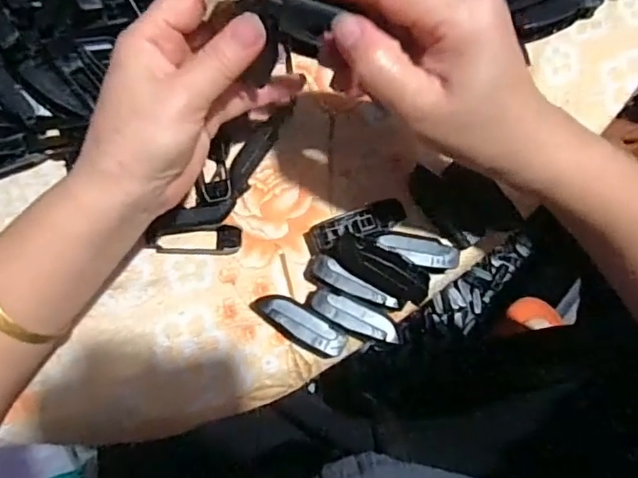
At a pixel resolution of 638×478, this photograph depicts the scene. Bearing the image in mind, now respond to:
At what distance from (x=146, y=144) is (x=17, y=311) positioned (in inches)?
3.88

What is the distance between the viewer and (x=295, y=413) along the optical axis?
21.77 inches

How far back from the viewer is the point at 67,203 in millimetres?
246

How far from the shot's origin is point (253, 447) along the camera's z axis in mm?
542

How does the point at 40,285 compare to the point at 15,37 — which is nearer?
the point at 40,285

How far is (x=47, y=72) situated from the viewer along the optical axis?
31.6 cm

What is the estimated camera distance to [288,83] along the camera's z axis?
0.30 metres

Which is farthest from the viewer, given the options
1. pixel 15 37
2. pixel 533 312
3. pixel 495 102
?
pixel 533 312

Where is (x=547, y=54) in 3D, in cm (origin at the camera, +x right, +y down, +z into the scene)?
(15.3, -12.4, 38.1)

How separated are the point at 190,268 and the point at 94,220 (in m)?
0.09

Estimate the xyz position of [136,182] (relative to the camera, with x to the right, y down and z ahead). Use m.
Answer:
(-0.081, -0.025, 0.244)

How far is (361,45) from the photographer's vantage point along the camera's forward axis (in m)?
0.23

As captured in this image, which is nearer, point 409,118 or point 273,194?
point 409,118

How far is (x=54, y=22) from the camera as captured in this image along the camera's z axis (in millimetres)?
317

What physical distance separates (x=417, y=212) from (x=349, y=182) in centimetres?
4.6

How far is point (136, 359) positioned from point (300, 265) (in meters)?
0.11

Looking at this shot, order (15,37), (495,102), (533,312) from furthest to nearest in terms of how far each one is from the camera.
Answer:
(533,312) > (15,37) > (495,102)

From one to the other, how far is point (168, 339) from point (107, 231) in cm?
9.6

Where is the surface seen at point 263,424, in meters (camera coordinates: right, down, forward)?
(-0.055, 0.181, 0.552)

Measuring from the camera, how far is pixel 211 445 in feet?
1.76

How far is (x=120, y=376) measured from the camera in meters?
0.32

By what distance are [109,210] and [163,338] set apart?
0.344 feet

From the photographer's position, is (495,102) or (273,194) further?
(273,194)
